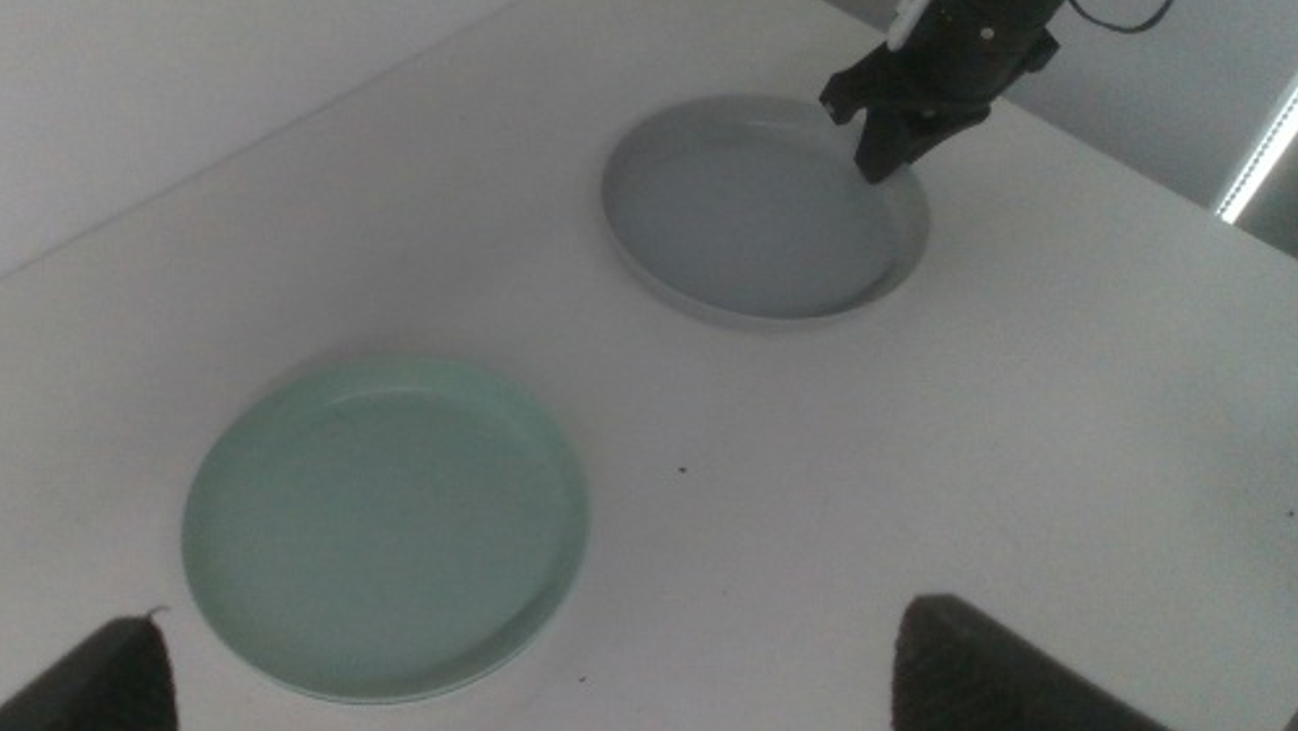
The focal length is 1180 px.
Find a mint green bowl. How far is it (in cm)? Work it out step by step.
Pixel: (386, 513)
Edges: (183, 529), (586, 529)
Size in the image = 586 - 183 = 403 px
Real size ≈ 19.2 cm
Depth = focal length × real size / size in the image = 1180 × 19.2 / 403 = 56.2 cm
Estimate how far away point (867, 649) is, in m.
0.529
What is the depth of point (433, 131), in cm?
75.8
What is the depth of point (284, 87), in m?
0.728
